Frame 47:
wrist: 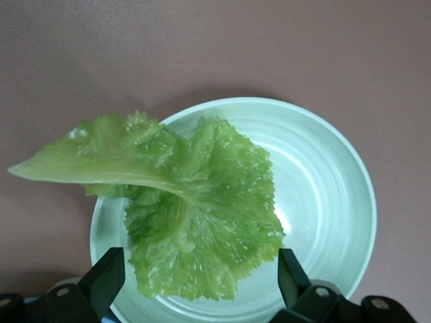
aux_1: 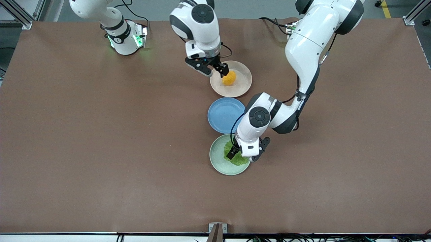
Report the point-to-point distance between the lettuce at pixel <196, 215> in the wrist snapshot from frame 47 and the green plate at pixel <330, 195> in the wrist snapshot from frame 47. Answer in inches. ~4.3 inches
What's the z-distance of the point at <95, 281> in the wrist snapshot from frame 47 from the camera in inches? ~4.6 inches
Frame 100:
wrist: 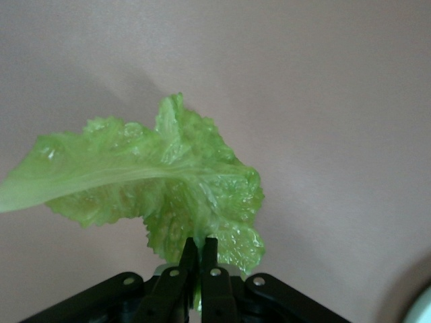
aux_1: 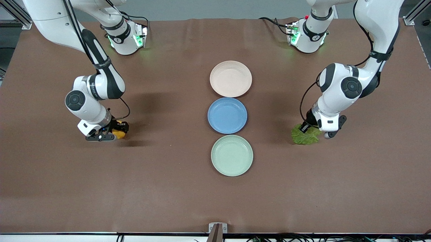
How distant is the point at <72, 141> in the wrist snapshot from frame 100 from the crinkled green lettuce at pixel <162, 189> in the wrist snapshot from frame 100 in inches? ~2.1 inches
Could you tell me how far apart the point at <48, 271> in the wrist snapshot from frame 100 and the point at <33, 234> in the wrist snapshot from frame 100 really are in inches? ~1.5 inches
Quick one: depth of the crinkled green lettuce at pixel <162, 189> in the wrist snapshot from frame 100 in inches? ~6.0 inches
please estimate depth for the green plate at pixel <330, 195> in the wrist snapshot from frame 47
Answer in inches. ~8.0 inches
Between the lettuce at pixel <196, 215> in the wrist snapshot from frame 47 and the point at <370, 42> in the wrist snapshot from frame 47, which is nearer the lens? the lettuce at pixel <196, 215> in the wrist snapshot from frame 47
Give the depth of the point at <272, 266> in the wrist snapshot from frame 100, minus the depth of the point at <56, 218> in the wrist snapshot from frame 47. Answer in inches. 2.8 inches
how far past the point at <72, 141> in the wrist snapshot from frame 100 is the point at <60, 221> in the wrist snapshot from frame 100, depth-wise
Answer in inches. ~3.8 inches
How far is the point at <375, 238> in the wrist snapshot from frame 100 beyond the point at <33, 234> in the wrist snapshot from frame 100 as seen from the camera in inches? ~1.5 inches
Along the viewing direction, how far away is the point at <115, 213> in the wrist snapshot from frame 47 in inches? ~6.8 inches
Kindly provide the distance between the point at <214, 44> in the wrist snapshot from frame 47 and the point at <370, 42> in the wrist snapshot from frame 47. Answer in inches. ~4.5 inches
